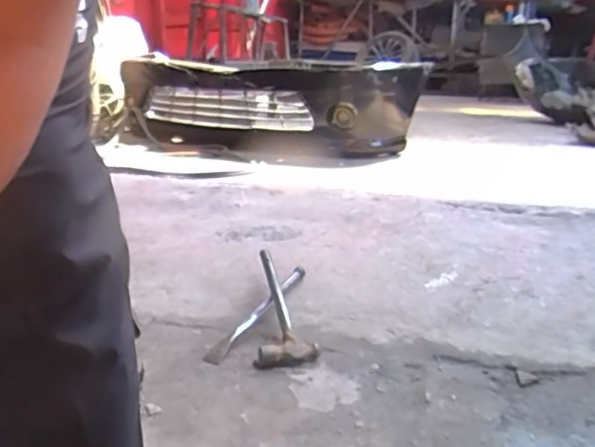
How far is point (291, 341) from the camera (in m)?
1.244
